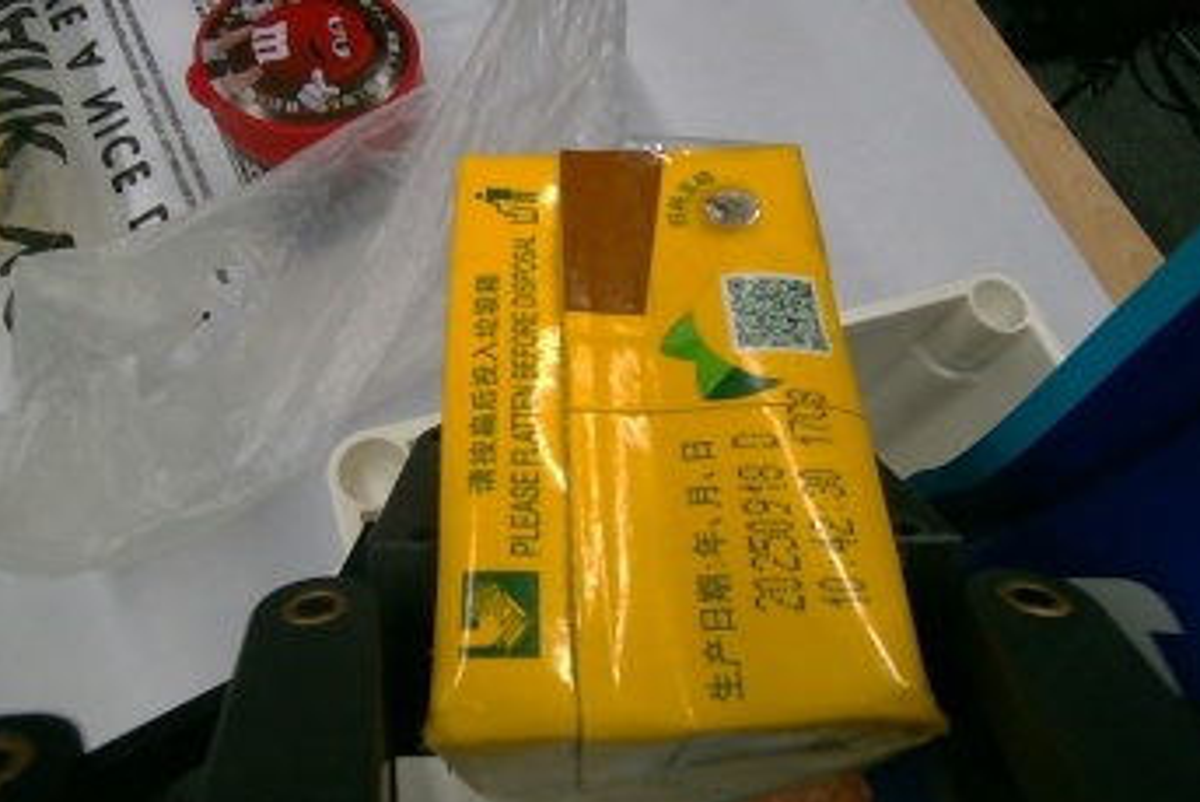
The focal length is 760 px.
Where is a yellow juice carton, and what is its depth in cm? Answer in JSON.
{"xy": [676, 667], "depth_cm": 6.7}
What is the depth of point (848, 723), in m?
0.07
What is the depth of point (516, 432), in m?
0.08
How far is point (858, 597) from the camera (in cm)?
6.9
